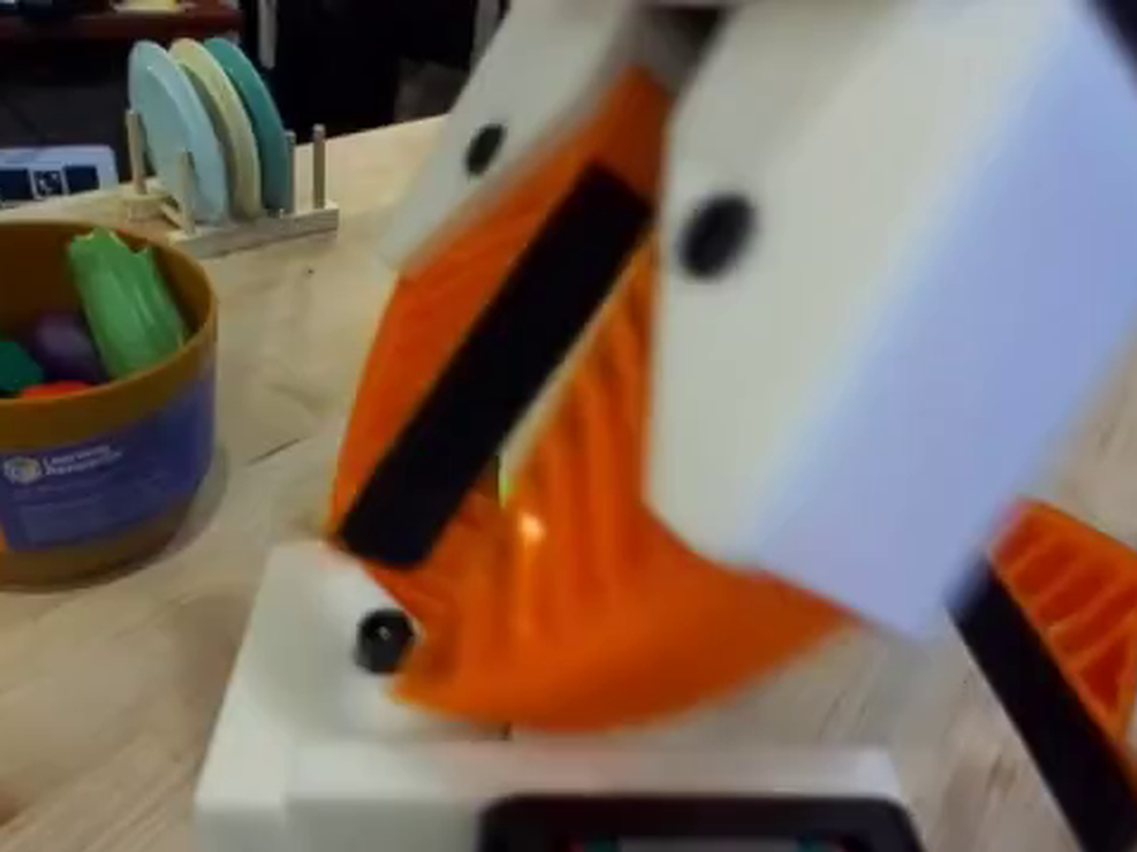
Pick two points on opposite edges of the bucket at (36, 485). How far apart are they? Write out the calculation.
Physical size ≈ 15.5 cm
Edge pixels: (9, 224), (9, 585)
Apparent size = 585 − 224 = 361 px
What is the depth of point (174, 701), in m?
0.312
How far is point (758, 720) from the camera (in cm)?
34.7
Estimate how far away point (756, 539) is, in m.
0.087
